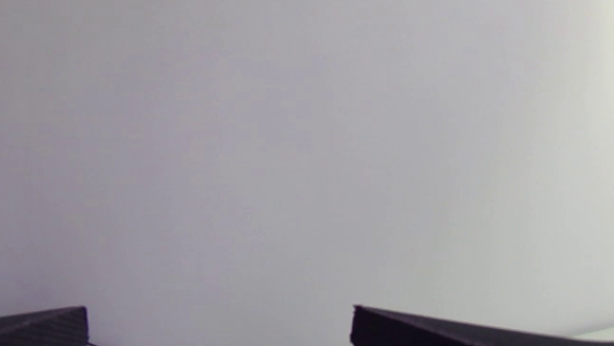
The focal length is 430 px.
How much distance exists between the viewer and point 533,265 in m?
0.796

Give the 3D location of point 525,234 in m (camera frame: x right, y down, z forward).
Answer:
(0.454, 0.113, 0.801)

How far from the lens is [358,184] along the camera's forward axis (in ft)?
2.657

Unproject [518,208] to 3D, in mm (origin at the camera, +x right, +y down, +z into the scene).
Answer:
(436, 63, 804)

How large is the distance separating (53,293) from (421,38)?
37.15 inches

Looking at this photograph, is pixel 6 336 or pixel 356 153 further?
pixel 356 153

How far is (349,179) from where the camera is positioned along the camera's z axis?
31.90 inches

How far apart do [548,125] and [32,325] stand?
3.108 feet

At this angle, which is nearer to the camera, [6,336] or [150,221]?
[6,336]

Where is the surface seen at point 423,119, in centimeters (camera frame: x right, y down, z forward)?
(22.8, -10.4, 81.3)

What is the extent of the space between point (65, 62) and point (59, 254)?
1.386 feet

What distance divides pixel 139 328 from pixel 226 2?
693mm

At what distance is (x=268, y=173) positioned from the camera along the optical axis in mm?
810

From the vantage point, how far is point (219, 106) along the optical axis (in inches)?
31.95

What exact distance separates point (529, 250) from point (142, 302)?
2.631ft

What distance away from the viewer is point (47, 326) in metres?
0.074

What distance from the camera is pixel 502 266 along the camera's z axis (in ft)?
2.616

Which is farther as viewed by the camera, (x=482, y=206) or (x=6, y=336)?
(x=482, y=206)

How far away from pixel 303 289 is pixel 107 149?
0.479 meters

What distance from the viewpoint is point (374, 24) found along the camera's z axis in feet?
2.686

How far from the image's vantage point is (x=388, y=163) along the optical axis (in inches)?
31.91
